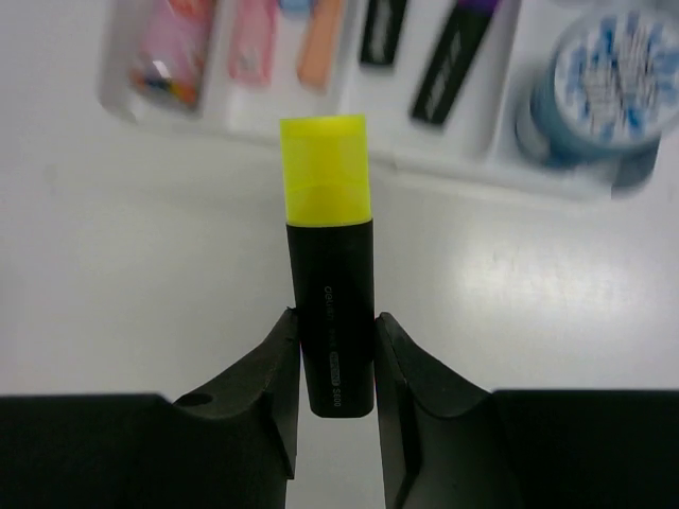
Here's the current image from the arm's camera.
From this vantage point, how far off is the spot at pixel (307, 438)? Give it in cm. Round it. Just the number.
29
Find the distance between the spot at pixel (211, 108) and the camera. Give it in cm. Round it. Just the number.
28
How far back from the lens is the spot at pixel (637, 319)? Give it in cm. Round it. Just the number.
25
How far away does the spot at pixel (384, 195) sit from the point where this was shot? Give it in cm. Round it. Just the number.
28
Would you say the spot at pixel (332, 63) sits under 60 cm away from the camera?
Yes
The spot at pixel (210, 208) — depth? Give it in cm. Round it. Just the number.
30
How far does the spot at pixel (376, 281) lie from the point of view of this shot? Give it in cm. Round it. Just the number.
28
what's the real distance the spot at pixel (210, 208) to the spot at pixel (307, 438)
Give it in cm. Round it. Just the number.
18
